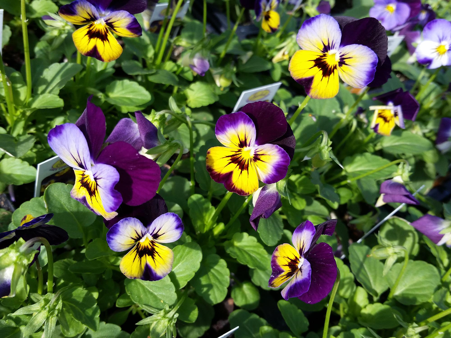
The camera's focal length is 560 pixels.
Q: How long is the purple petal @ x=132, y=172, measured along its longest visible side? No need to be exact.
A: 0.02m
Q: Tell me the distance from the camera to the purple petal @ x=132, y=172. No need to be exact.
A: 0.19m
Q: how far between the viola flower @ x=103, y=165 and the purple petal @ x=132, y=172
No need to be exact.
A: 0.01m
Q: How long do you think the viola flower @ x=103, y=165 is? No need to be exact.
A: 0.04m
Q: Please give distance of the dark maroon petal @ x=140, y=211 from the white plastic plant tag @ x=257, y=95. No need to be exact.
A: 0.10m
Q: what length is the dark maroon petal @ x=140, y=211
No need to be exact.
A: 0.02m
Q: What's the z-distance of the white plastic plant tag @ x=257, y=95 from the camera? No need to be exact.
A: 0.27m
